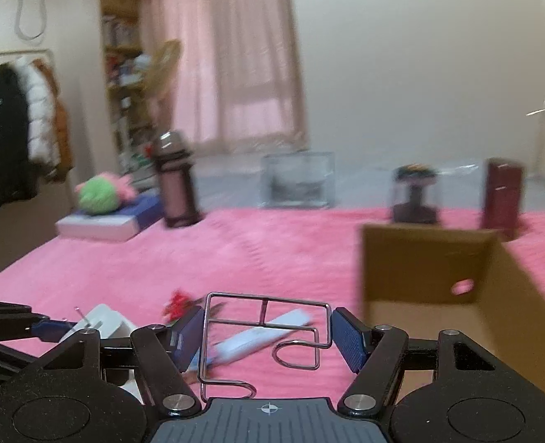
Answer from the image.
Find a dark jar. Give the pixel, then the depth in cm.
(414,195), 65.0 cm
How far is the cardboard box at (423,271) located from point (46,421)? Answer in a sentence.
Between the cardboard box at (423,271) and point (46,421), the distance is 46.2 cm.
